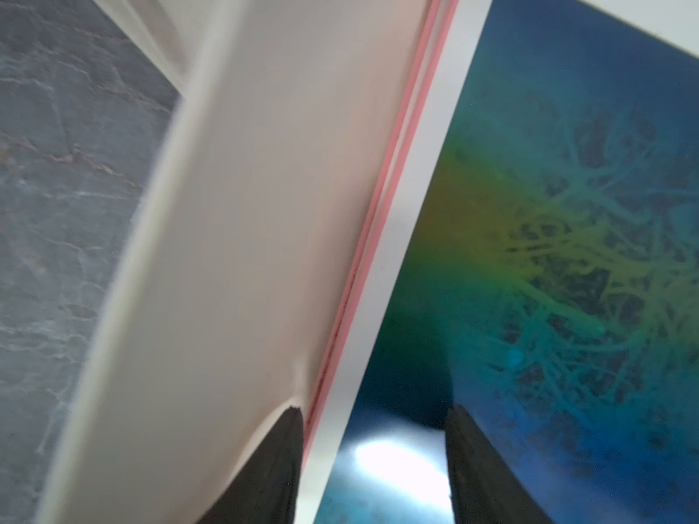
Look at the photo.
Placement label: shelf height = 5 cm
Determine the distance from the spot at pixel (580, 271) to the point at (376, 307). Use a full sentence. The real-world distance between the spot at pixel (580, 271) and the point at (376, 307) is approximately 7.0 cm.
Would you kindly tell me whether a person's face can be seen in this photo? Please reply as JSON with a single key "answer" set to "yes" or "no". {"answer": "no"}
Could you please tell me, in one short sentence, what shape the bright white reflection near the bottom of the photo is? It is a blurry, elongated oval.
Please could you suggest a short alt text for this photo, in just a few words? Gripper over a glossy blue-green surface
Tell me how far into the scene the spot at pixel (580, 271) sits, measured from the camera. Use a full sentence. In camera coordinates, the spot at pixel (580, 271) has a depth of 9.5 cm.
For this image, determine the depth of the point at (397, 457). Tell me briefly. The point at (397, 457) sits 10.5 cm from the camera.
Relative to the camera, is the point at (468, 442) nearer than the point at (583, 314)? yes
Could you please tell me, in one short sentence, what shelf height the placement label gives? The label gives a shelf height of 5 cm.
